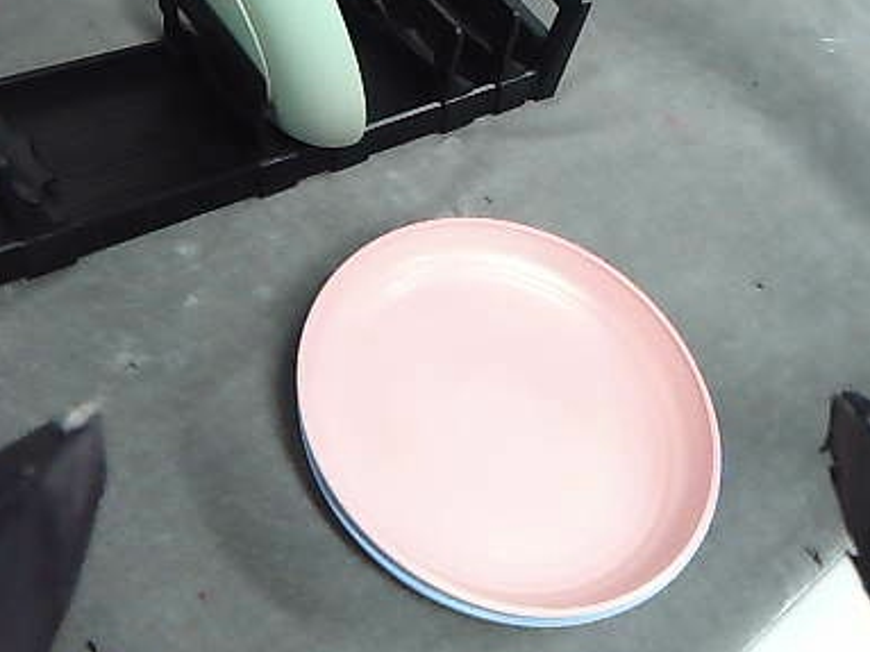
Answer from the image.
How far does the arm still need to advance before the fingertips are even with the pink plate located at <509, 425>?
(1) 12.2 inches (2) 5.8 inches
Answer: 1
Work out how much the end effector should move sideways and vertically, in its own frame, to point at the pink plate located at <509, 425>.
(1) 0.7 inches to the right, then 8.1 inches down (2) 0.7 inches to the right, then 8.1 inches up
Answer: 1
